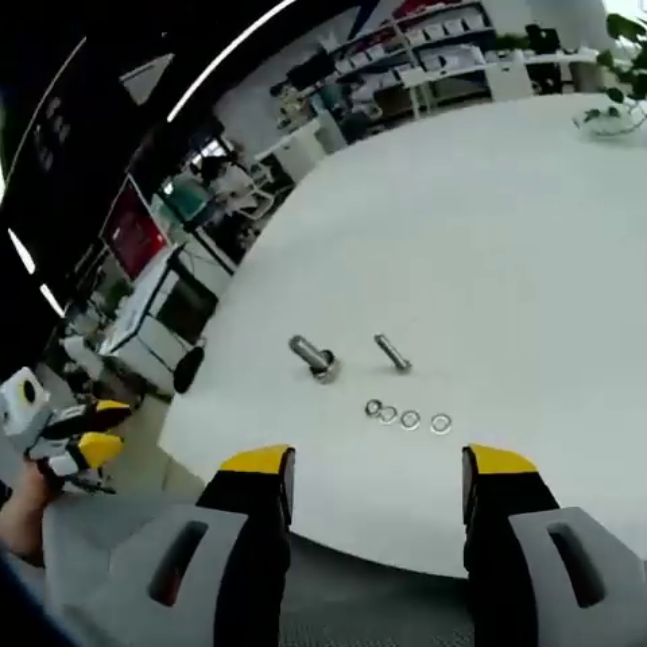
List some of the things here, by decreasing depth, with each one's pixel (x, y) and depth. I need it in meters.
1. white desk: [299, 151], 2.846 m
2. office chair: [244, 197], 2.256 m
3. white desk: [159, 266], 0.601 m
4. large metal bolt: [324, 365], 0.322 m
5. metal washer: [372, 409], 0.280 m
6. large metal bolt: [401, 363], 0.280 m
7. metal washer: [387, 415], 0.268 m
8. metal washer: [409, 419], 0.254 m
9. metal washer: [440, 423], 0.237 m

